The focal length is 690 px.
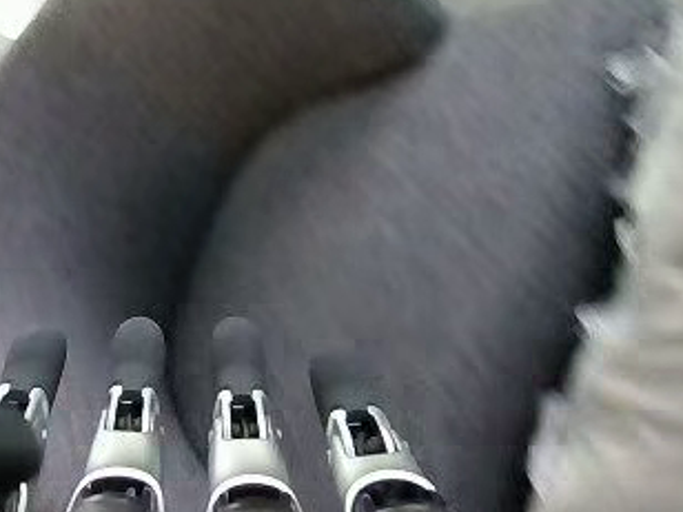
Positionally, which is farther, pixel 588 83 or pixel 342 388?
pixel 588 83

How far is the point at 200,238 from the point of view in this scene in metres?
0.990

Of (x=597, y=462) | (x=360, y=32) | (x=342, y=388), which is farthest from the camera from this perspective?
(x=360, y=32)

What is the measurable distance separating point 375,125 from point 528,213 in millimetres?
220

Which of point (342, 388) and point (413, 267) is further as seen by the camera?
point (413, 267)

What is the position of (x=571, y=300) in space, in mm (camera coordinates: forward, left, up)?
(575, -157, -29)

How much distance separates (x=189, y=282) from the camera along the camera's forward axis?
966 millimetres

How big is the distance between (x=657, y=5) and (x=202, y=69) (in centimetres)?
49.9

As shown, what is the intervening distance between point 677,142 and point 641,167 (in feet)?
0.087

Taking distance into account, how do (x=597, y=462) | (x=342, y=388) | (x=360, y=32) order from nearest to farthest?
(x=342, y=388) → (x=597, y=462) → (x=360, y=32)

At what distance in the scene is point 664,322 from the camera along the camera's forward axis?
1.717 feet

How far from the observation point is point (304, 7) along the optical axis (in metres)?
0.740

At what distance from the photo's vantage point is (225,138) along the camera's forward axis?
0.975 metres

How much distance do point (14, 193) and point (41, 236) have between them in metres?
0.074

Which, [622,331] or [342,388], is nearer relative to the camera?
[342,388]

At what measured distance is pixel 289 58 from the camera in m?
0.822

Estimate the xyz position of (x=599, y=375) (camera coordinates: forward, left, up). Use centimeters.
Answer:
(53.7, -16.1, -7.6)

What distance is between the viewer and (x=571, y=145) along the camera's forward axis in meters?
0.584

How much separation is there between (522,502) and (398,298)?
0.165m

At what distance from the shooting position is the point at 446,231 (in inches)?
24.09

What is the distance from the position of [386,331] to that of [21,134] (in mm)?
613

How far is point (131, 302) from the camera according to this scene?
0.943 metres

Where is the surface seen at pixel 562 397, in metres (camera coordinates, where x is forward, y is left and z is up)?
(0.566, -0.146, -0.097)
